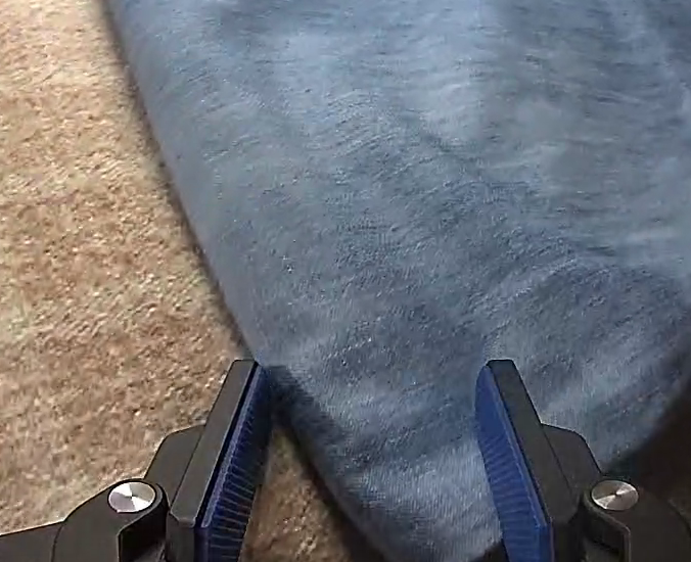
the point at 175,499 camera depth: 80 millimetres
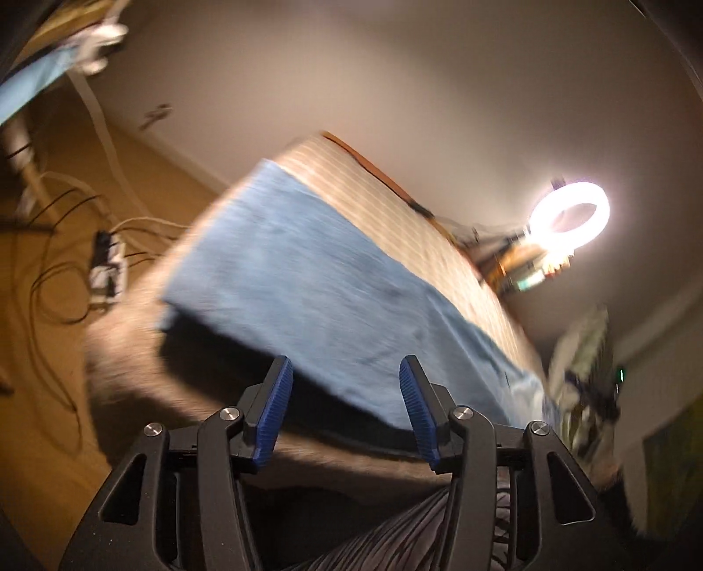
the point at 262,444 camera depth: 69 millimetres
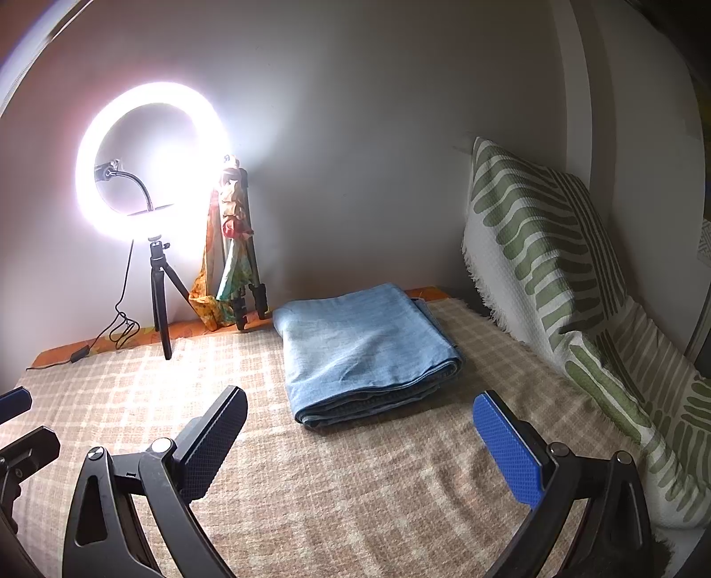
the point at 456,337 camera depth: 499 millimetres
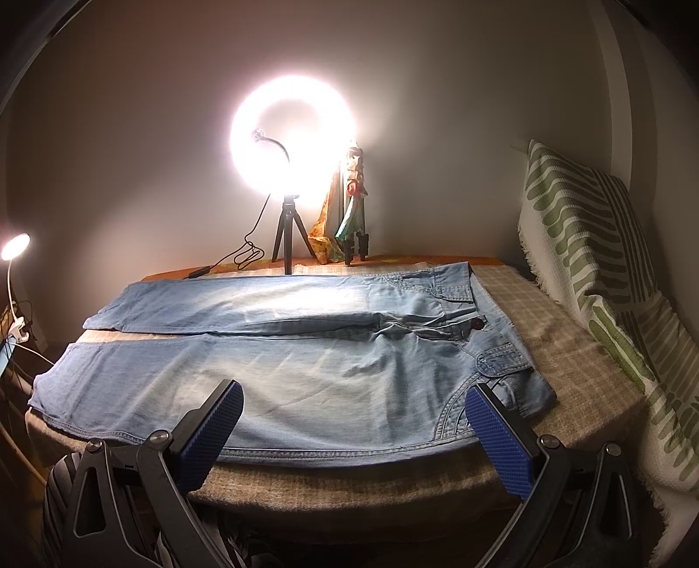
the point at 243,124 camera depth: 408 millimetres
